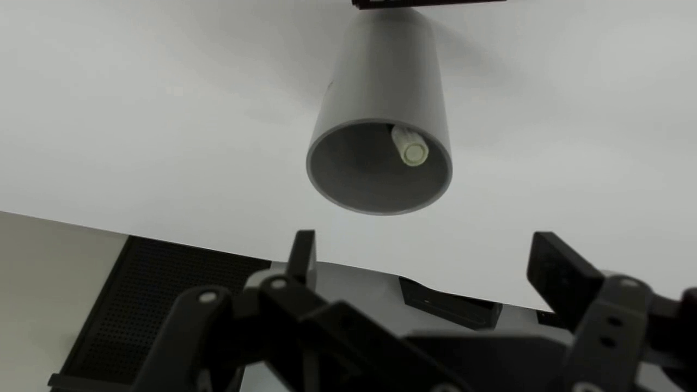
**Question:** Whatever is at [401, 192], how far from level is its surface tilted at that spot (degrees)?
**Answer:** 58

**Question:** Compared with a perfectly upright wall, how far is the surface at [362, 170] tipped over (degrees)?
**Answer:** 27

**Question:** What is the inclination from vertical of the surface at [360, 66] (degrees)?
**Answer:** 4

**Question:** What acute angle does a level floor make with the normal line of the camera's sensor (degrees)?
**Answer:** 36

